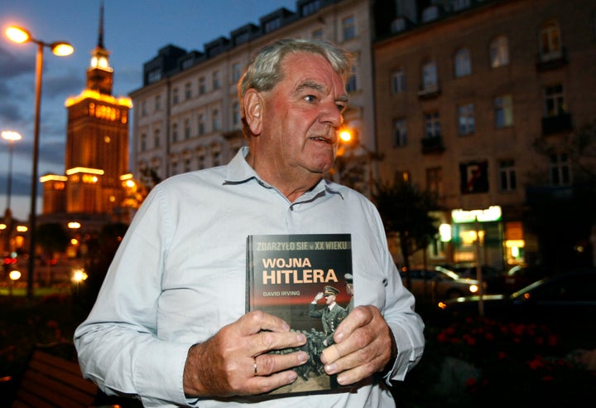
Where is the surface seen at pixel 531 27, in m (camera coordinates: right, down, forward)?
(11.25, -8.49, 22.44)

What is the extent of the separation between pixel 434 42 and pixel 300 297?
2686cm

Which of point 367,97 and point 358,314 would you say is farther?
point 367,97

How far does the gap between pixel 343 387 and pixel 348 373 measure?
4cm

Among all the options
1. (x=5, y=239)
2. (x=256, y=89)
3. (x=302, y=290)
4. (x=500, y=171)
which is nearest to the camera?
(x=302, y=290)

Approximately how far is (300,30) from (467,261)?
1818 cm

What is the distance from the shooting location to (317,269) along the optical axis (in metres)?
1.37

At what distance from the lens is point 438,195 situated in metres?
23.4

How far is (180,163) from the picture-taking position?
40.5m

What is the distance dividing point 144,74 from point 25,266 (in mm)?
25231

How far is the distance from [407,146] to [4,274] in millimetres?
22276

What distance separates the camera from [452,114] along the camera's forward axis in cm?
2470

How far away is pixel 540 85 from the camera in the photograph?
22328mm

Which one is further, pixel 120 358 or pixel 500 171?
pixel 500 171

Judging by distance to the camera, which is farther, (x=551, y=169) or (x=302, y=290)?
(x=551, y=169)

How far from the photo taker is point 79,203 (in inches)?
3140

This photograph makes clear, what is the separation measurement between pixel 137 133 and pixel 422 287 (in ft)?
118

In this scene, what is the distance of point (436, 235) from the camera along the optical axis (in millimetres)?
18047

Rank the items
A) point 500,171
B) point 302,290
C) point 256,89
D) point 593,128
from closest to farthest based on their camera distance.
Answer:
point 302,290 < point 256,89 < point 593,128 < point 500,171

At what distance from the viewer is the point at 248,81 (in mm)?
2090

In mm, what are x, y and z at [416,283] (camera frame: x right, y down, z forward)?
(4272, 2843, 16719)

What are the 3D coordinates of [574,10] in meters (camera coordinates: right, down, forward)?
(12.67, -8.87, 21.33)

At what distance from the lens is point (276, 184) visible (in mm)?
1973
